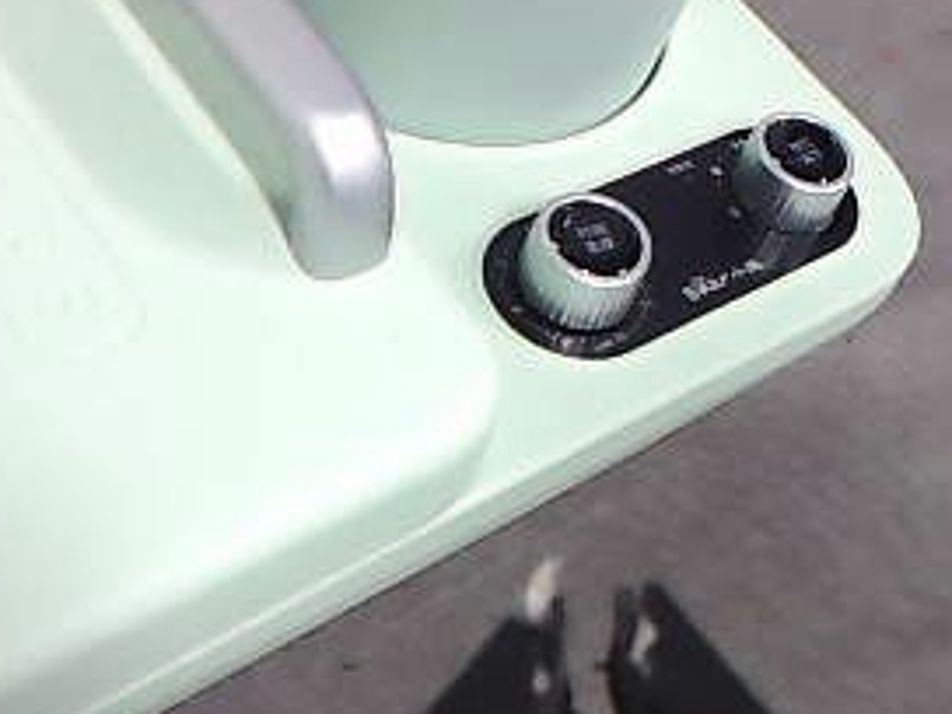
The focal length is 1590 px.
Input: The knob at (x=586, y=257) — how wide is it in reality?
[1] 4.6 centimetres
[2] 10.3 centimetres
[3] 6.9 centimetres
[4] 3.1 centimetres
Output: 4
